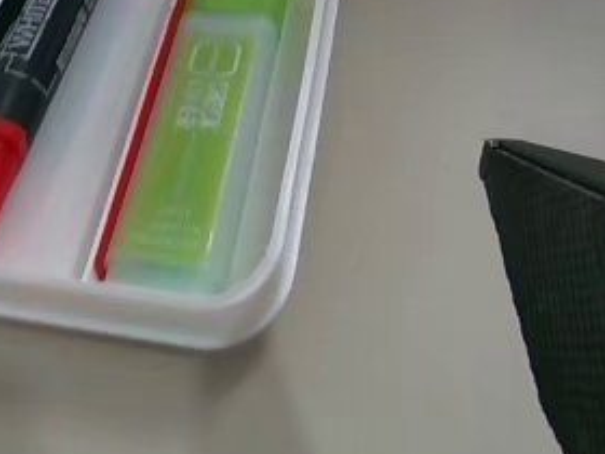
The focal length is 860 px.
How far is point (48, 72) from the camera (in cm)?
19.1
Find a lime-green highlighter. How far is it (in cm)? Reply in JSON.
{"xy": [180, 219], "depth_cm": 16.2}
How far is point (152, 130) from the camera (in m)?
0.176
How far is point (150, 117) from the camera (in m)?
0.179
